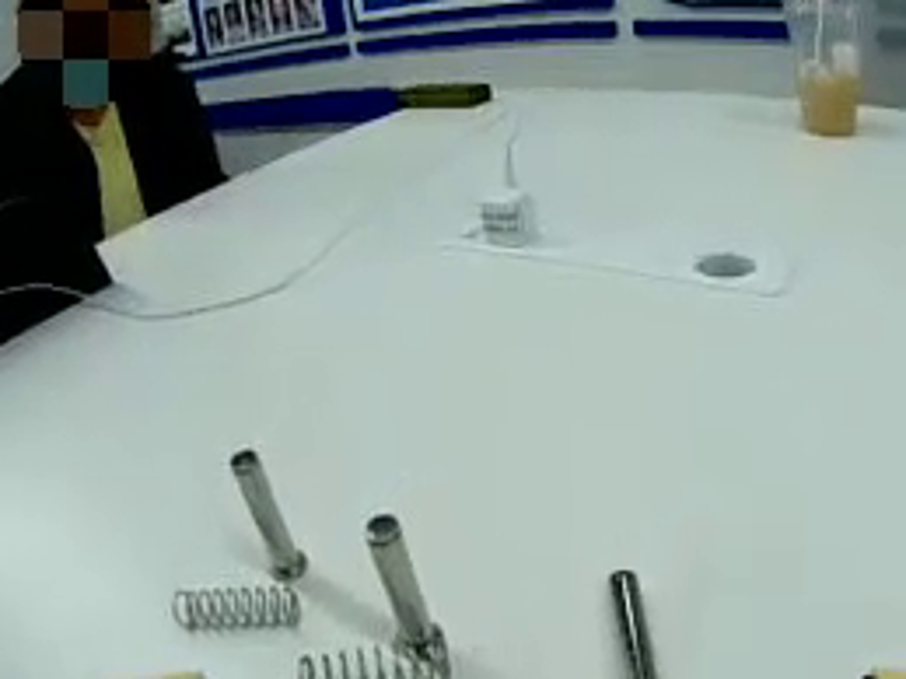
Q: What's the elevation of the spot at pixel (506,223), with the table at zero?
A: about 2.3 centimetres
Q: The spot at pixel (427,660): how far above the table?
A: about 0.0 centimetres
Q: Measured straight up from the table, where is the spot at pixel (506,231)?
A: about 1.5 centimetres
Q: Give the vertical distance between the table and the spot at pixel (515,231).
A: about 1.6 centimetres
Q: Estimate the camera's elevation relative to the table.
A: about 20.7 centimetres
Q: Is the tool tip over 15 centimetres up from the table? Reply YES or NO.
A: NO
